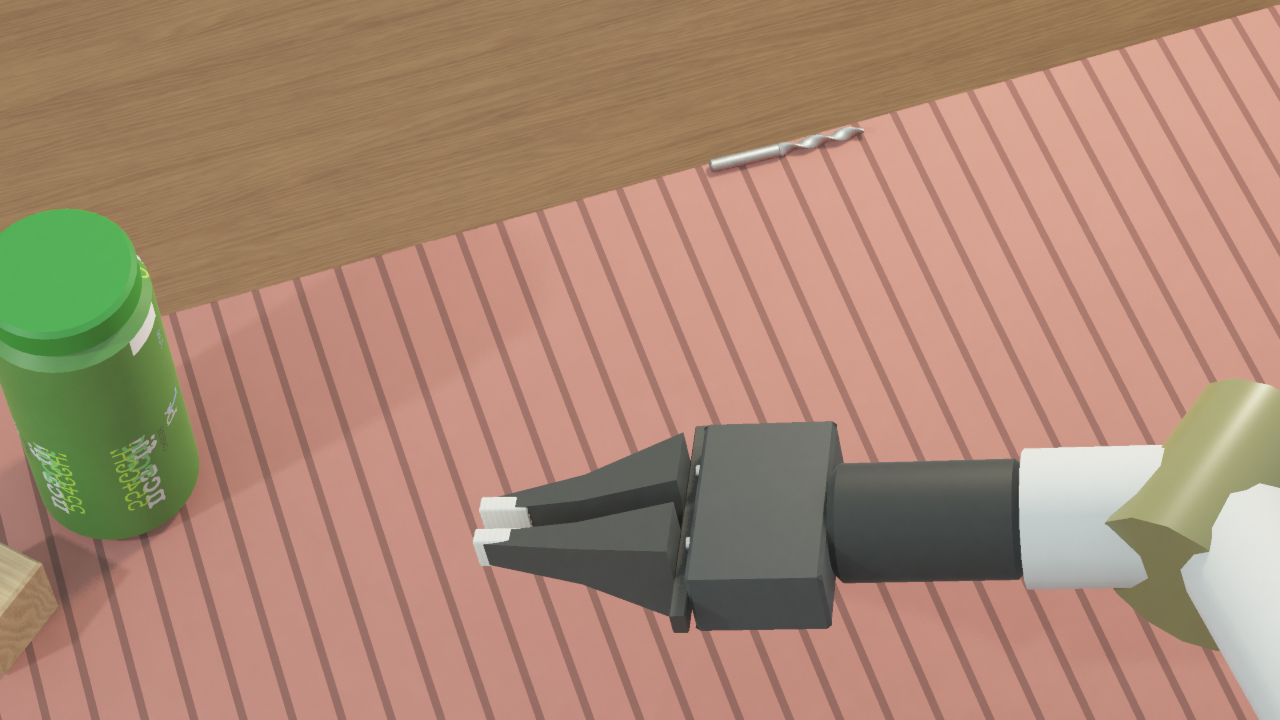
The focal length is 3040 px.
I'm wondering how far the jar at <92, 376> is from point <721, 449>.
[a] 24.3 centimeters [b] 49.3 centimeters [c] 100.2 centimeters
-> a
What's the depth to point <1126, 68>?
[a] 237.4 centimeters [b] 138.1 centimeters [c] 701.8 centimeters [d] 408.2 centimeters
-> b
I need to know which of the jar at <92, 376> and point <930, 176> is farther from the camera.
[a] point <930, 176> [b] the jar at <92, 376>
-> a
What distance separates point <61, 134> from point <1126, 68>?
[a] 451.0 centimeters [b] 121.4 centimeters [c] 234.0 centimeters
-> b
Looking at this photo, would you say point <721, 449> is nearer to the camera than point <61, 134>?
[a] No [b] Yes
-> b
I want to know how far point <51, 346> is from point <930, 176>.
[a] 13.2 centimeters [b] 73.4 centimeters [c] 23.4 centimeters [d] 41.4 centimeters
-> d
What distance separates point <314, 691> from the camera?
[a] 121.0 centimeters [b] 47.1 centimeters [c] 75.5 centimeters
-> a
If you measured straight from point <33, 357> to point <314, 691> with a ruler, what would you get?
[a] 10.7 centimeters [b] 17.7 centimeters
-> b
